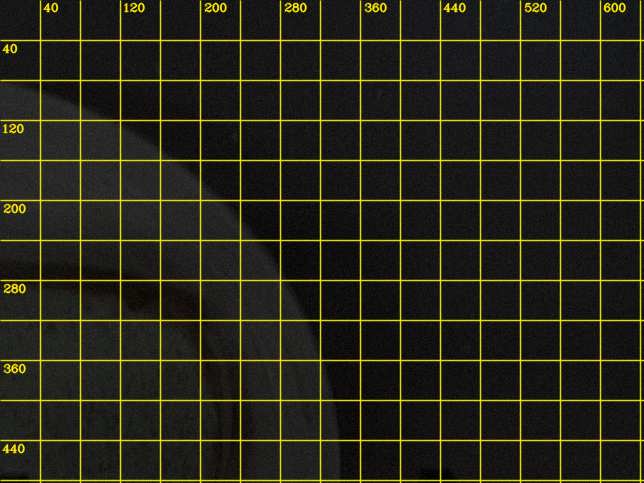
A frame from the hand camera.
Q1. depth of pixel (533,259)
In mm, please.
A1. 267

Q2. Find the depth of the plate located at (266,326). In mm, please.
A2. 235

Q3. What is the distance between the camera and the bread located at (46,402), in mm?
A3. 246

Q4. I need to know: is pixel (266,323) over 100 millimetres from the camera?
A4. yes

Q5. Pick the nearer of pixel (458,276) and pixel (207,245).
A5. pixel (207,245)

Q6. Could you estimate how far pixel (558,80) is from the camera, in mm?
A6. 258

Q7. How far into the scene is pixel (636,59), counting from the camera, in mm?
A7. 256

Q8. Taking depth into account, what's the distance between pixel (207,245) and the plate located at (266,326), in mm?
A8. 36

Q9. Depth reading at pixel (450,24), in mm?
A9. 257

